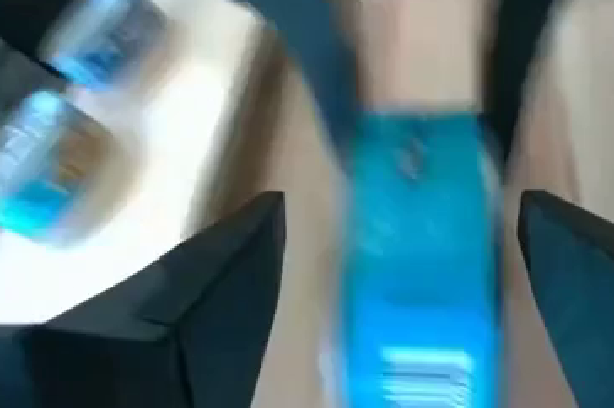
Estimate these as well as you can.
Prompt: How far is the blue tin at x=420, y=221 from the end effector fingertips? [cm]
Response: 1.8 cm

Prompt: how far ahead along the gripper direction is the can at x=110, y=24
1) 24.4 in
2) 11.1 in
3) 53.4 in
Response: 2) 11.1 in

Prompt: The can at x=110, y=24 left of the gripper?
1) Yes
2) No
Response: 1) Yes

